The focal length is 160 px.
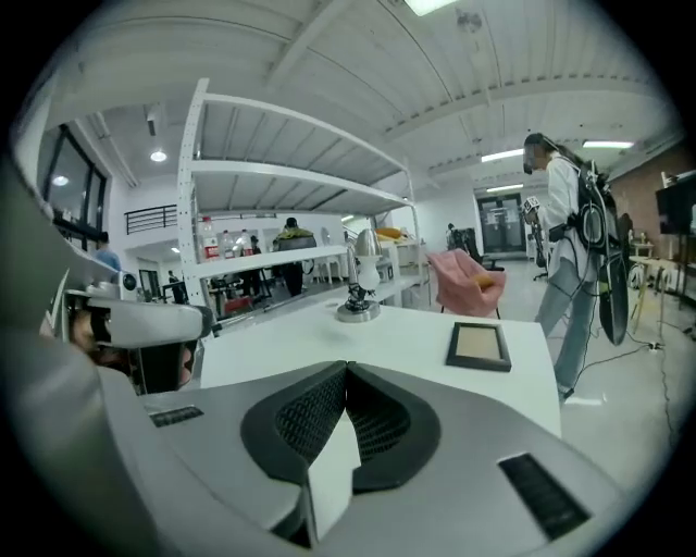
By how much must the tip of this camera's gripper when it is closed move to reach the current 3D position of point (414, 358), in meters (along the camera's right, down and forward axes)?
(0.130, 0.097, 0.172)

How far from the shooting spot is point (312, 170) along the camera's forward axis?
1.388 metres

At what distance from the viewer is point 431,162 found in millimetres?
3080

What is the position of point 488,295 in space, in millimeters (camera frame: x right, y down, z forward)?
(1255, 154, 1212)

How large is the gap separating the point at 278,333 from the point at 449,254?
6.375 feet

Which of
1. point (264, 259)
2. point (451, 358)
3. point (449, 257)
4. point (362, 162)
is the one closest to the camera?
point (451, 358)

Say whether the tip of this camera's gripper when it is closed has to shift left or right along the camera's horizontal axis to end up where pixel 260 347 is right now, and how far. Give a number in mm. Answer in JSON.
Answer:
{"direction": "left", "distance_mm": 232}

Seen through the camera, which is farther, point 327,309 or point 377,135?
point 377,135

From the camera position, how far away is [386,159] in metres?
1.303

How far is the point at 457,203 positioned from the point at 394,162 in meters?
3.970

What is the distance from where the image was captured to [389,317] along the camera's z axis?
486mm

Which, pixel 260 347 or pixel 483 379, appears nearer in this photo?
pixel 483 379

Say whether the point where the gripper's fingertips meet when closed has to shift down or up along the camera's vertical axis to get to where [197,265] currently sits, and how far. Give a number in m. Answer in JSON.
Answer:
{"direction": "up", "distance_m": 0.096}

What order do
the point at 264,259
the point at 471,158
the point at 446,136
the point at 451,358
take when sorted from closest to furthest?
the point at 451,358 → the point at 264,259 → the point at 446,136 → the point at 471,158

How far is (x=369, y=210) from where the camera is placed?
1.712m

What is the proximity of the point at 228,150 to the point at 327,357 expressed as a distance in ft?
4.565

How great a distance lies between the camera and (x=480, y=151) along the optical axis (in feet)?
7.881

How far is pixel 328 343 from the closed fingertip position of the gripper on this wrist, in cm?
30.3

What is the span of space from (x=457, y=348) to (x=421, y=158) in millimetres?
4028

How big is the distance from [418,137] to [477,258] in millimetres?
2318

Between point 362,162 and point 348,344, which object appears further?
point 362,162

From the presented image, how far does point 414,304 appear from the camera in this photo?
2.239 m

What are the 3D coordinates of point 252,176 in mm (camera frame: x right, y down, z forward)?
(-466, -492, 655)

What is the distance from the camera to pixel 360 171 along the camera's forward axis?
1558 mm

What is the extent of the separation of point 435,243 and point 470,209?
1.443m

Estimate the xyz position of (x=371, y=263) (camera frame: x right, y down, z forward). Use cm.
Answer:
(4.5, -2.9, 32.7)

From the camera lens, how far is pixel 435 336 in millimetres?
333
